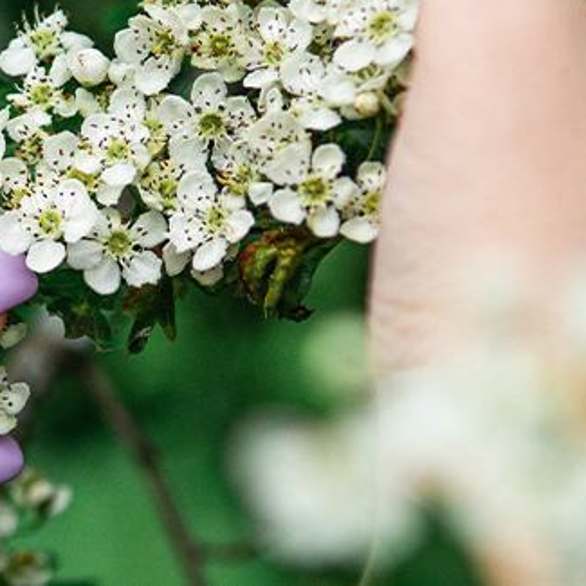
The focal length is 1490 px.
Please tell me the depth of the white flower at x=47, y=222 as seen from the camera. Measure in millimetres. Roughly 216 millimetres from the viewpoint.
